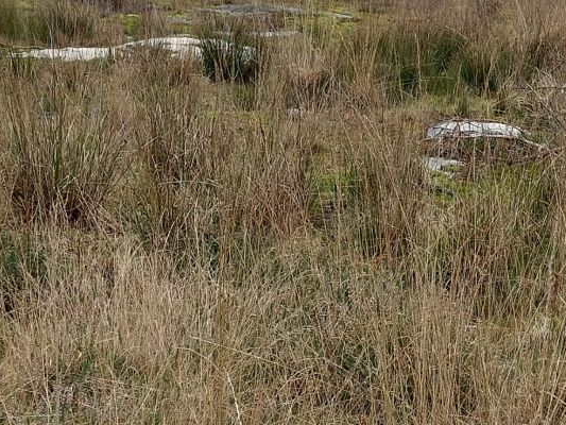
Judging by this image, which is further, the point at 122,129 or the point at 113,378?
the point at 122,129

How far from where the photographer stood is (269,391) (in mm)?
1852

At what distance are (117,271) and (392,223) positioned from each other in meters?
0.65

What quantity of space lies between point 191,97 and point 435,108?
1209 mm

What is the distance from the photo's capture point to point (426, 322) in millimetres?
1870

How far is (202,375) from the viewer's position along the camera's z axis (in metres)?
1.81

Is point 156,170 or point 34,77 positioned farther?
point 34,77

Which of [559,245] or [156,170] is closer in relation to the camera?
[559,245]

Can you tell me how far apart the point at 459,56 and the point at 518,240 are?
2.78 m

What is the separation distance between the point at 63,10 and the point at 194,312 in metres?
4.17

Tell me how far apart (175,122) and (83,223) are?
47cm

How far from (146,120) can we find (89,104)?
0.19 metres

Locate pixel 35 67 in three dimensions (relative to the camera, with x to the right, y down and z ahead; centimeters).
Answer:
(-90, -53, 427)

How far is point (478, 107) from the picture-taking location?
14.6 ft

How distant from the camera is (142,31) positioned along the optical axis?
18.2 ft

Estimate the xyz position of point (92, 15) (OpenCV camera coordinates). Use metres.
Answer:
(-0.97, -1.02, 6.00)

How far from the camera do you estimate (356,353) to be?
2010 mm

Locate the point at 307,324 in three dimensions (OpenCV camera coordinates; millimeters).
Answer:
(48, 208, 2121)

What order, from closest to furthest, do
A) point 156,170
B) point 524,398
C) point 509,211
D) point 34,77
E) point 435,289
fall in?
point 524,398 < point 435,289 < point 509,211 < point 156,170 < point 34,77

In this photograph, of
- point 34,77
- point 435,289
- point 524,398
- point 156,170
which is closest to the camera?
point 524,398

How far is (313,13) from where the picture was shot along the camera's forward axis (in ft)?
16.9

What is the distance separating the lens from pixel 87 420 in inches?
70.7

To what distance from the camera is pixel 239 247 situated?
252cm
